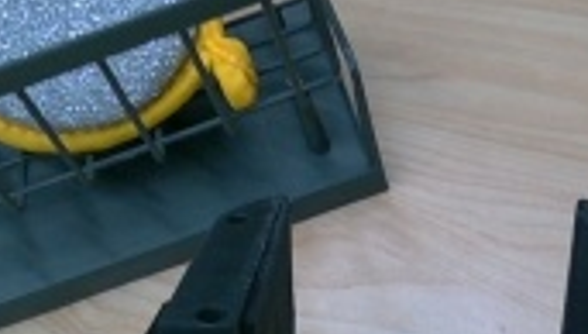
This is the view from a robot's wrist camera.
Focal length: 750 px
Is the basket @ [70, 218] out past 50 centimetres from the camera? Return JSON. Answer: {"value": false}
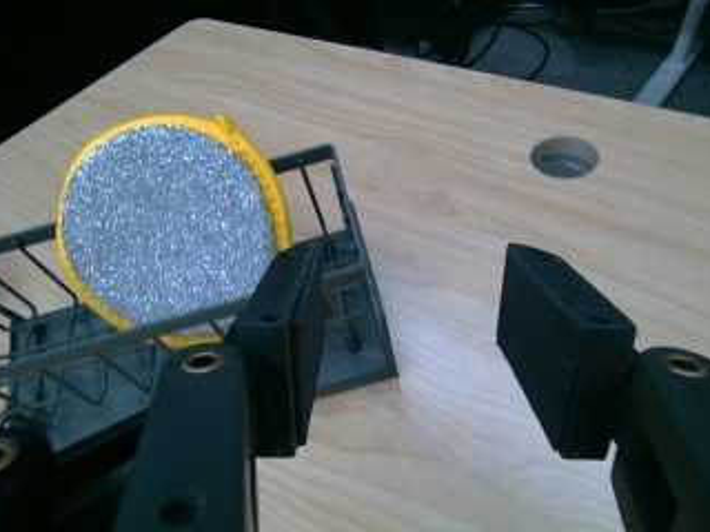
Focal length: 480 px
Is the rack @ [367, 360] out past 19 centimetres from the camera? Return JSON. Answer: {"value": true}
